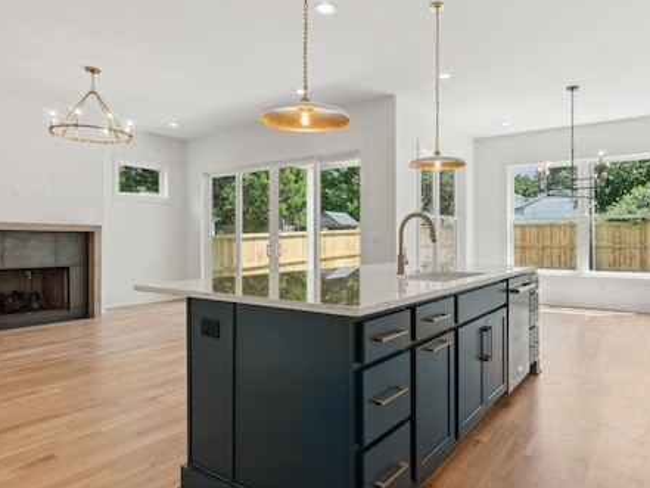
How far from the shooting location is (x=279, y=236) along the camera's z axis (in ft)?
24.0

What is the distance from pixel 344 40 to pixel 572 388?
3.45m

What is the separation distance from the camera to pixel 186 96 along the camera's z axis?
591 cm

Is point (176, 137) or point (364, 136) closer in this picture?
point (364, 136)

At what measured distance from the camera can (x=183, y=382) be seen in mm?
3533

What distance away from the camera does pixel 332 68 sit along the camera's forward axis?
15.9ft

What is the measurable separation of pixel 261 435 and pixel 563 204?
23.0 feet

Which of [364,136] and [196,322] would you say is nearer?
[196,322]

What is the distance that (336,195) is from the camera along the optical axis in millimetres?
6571

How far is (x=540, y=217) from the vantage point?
294 inches

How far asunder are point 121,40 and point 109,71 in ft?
3.03

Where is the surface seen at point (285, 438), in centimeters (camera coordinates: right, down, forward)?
(-14, 71, 169)

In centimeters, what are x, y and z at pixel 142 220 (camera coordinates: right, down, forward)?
(-299, -39, 774)

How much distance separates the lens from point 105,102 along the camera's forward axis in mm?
6172

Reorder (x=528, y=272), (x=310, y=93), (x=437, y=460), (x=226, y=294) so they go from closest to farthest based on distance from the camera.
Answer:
(x=226, y=294)
(x=437, y=460)
(x=528, y=272)
(x=310, y=93)

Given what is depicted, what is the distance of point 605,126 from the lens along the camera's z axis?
6.73 meters

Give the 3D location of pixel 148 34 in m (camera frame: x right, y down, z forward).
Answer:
(-1.56, -1.86, 4.15)

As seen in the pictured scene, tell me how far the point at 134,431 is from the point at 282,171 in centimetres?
502

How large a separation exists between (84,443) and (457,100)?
5.35 meters

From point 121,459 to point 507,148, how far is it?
7.26 meters

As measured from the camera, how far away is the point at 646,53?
167 inches

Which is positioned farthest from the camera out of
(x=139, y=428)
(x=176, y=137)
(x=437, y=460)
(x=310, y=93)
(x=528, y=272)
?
(x=176, y=137)

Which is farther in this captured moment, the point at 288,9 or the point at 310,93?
the point at 310,93
